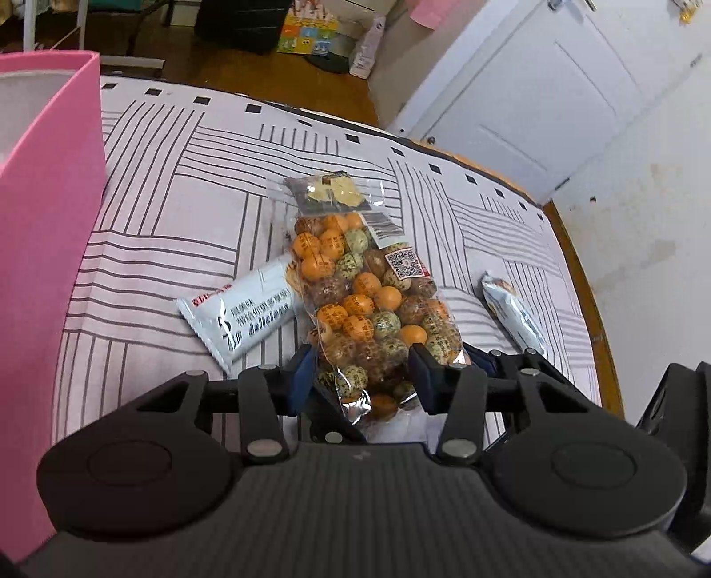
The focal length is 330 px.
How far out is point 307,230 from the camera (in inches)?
7.30

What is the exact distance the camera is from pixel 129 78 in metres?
0.24

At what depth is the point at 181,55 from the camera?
3.039ft

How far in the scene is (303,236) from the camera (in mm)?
182

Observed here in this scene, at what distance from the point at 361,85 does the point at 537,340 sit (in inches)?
57.40

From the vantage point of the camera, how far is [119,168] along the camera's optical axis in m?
0.19

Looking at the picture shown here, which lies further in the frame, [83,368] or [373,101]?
[373,101]

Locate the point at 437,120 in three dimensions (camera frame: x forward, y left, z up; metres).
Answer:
(1.138, -0.295, 0.585)

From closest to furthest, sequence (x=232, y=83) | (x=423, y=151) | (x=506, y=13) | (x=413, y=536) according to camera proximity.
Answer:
(x=413, y=536), (x=423, y=151), (x=506, y=13), (x=232, y=83)

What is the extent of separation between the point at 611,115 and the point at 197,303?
1.65 m

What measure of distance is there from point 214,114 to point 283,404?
274 millimetres

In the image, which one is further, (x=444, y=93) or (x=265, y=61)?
(x=265, y=61)

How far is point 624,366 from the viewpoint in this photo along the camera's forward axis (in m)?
1.06

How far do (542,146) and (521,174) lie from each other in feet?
0.59

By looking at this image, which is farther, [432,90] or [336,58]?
[336,58]

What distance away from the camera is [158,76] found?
2.691 ft

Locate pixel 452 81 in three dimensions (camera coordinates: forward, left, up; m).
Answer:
(0.986, -0.325, 0.678)

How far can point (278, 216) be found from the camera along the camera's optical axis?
9.19 inches

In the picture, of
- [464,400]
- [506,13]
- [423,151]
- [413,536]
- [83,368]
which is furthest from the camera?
[506,13]

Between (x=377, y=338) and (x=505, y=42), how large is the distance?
1.16 meters

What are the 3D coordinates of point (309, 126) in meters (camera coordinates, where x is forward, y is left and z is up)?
(0.312, 0.050, 0.152)

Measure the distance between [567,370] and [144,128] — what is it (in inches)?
18.49

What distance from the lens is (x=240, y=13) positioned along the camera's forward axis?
2.993 feet
